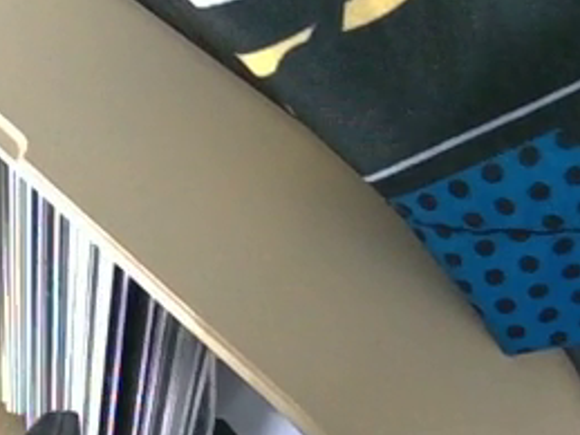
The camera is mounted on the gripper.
Prompt: Estimate how far from the lens pixel (72, 193) is. A rough figure will do. Tell me briefly.
Response: 11 centimetres.

Prompt: How far from the camera would you say pixel (157, 288) is? A rough figure will do. Tell me briefly.
Response: Estimated at 11 centimetres.

Prompt: What's the camera depth reading for pixel (236, 99)? A rough figure will do. Tell me briefly.
Response: It's 13 centimetres away.

Prompt: is pixel (99, 54) behind pixel (162, 263) depth-wise
Yes or no?
Response: yes

Prompt: How far off is pixel (236, 99) from pixel (32, 413)? A rough figure will do. Tell me briefly.
Response: Close to 9 centimetres.

